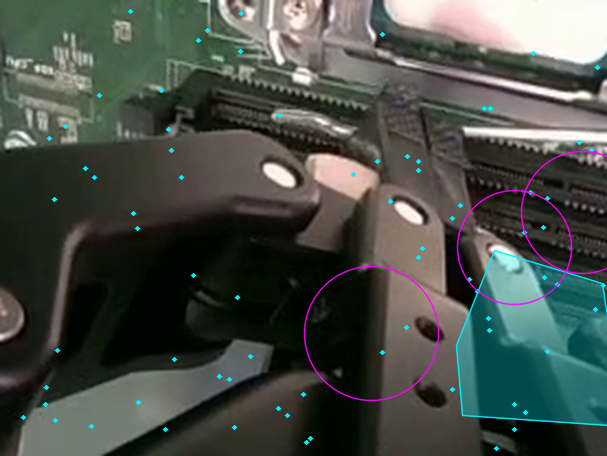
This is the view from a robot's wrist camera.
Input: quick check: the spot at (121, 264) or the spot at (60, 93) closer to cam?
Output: spot at (121, 264)
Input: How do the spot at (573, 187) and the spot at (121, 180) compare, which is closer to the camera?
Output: spot at (121, 180)
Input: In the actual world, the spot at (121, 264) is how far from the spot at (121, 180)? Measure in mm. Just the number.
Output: 9
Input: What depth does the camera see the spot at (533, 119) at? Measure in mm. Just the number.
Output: 158
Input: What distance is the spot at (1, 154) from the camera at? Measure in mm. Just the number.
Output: 91
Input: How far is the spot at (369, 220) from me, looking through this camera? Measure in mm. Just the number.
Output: 112
